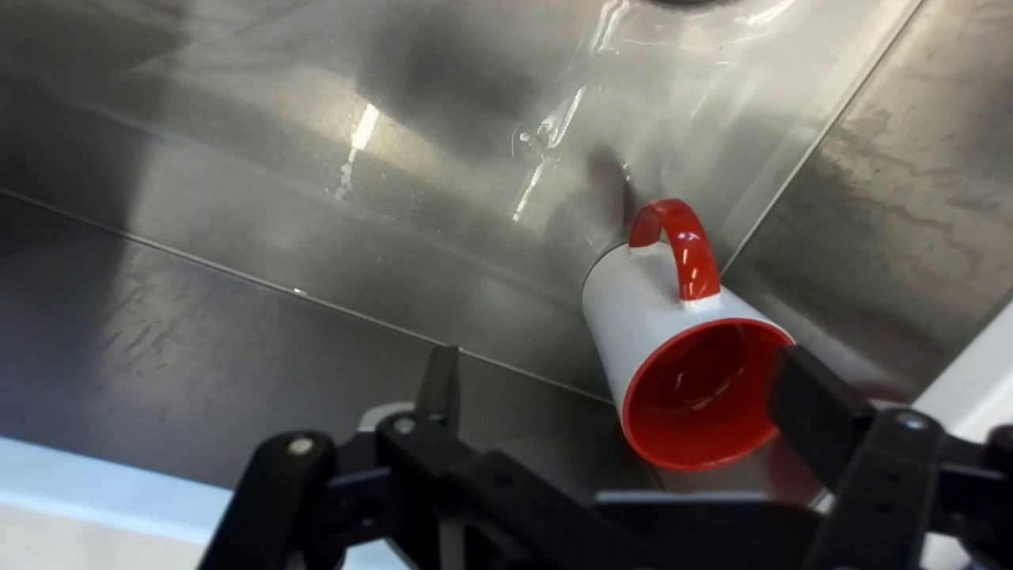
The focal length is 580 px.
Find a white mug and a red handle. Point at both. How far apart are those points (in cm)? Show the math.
White mug: at (659, 303), depth ≈ 28.6 cm
Red handle: at (666, 214), depth ≈ 27.8 cm
Difference across the image ≈ 4.3 cm
Depth difference = 28.6 − 27.8 = 0.8 cm
Distance = √(difference across the image² + depth difference²) = √(4.3² + 0.8²) = 4.4 cm
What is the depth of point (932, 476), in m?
0.09
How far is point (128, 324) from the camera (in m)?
0.26
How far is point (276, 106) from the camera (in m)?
0.29
